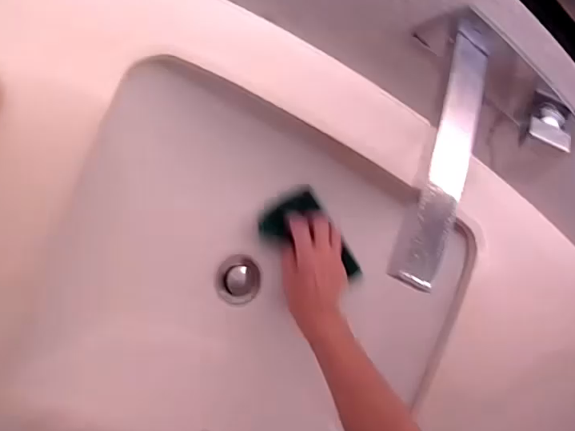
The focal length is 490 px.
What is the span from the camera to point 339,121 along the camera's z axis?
49.1cm

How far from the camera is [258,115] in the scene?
572 millimetres

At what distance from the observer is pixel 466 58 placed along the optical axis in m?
0.36

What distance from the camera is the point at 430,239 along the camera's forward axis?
338 mm

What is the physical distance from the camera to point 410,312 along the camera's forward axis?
614 mm

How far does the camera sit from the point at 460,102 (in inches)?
14.03

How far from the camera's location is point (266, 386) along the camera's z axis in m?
0.60

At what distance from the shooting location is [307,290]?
562mm
